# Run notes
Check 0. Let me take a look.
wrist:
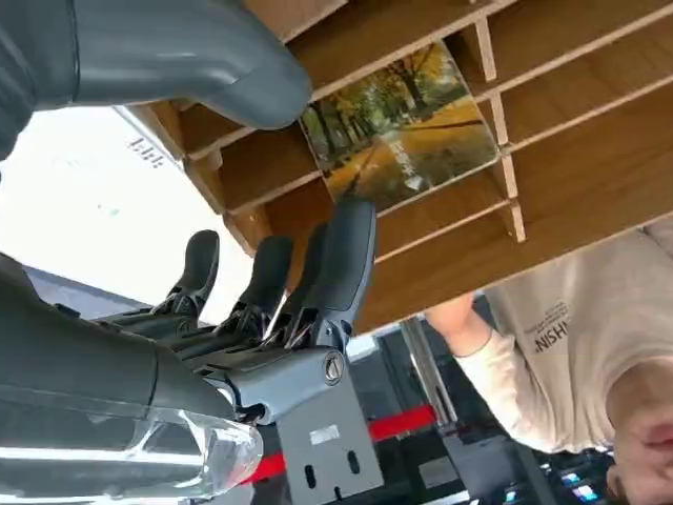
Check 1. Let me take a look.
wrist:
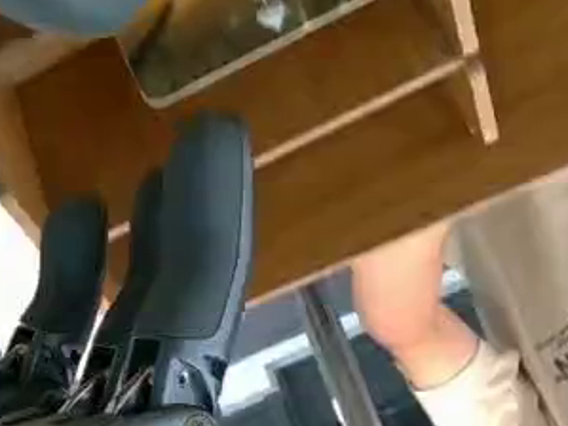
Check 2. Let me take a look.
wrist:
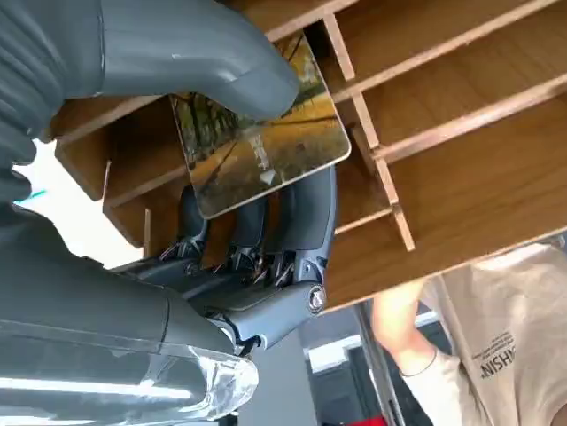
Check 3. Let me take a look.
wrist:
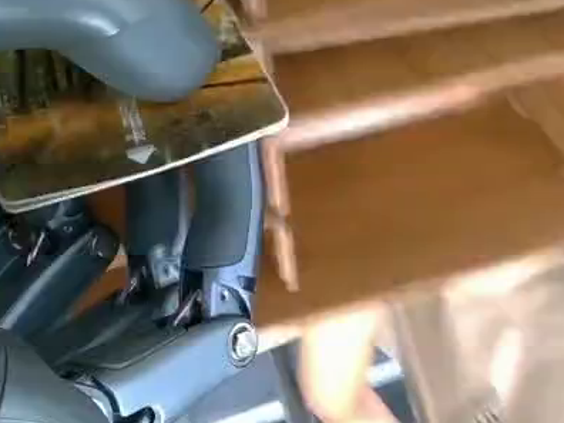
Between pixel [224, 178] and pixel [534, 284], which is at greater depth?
pixel [534, 284]
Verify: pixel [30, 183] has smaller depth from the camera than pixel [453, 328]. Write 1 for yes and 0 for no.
1
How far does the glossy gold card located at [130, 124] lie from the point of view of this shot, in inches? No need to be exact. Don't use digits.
five inches
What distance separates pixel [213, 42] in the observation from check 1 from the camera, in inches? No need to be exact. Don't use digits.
six inches
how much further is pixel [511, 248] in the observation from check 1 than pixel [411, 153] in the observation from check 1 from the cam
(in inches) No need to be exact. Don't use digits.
twenty-eight inches
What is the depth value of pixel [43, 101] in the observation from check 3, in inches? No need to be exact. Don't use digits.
five inches
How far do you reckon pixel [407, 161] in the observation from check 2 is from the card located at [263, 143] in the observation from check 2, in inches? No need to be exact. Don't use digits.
four inches
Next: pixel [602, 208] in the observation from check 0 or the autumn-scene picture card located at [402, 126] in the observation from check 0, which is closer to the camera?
the autumn-scene picture card located at [402, 126] in the observation from check 0
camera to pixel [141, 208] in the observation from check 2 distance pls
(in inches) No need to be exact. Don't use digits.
seven inches
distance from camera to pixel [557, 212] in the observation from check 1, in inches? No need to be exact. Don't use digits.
thirty-six inches
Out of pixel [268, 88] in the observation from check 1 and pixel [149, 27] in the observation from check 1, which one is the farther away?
pixel [268, 88] in the observation from check 1
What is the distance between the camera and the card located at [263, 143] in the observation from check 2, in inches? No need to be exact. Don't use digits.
five inches
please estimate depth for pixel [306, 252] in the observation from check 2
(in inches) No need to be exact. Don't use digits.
five inches
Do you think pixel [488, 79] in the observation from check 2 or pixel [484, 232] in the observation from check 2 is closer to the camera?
pixel [488, 79] in the observation from check 2
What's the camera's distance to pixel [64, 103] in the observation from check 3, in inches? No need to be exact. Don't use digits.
five inches
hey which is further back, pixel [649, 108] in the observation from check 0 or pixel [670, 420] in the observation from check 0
pixel [670, 420] in the observation from check 0
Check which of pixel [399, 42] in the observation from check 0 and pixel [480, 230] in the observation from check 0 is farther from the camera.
pixel [480, 230] in the observation from check 0
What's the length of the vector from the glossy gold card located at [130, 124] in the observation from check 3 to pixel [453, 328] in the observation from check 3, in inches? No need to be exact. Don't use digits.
thirty-two inches
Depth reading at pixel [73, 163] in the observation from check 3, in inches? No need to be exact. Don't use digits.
five inches
